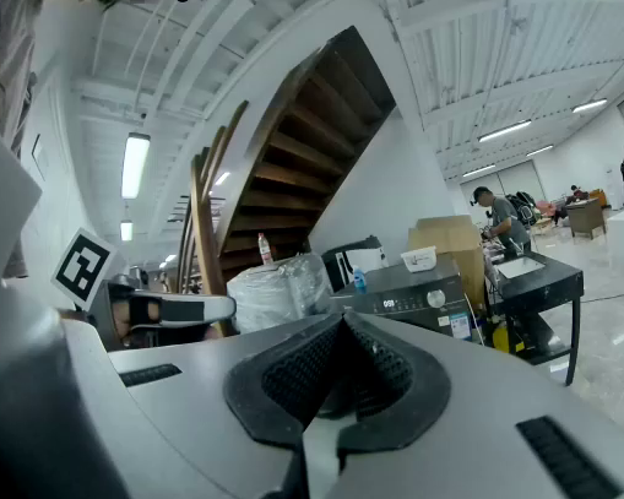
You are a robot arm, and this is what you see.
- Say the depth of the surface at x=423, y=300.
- 0.61 metres
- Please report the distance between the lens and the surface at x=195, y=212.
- 1.69 metres
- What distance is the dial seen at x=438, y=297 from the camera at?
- 0.56 metres
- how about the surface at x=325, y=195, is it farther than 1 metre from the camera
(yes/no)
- Yes
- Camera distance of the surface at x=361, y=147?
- 1.92 metres
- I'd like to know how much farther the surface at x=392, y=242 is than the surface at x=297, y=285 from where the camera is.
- 0.78 metres
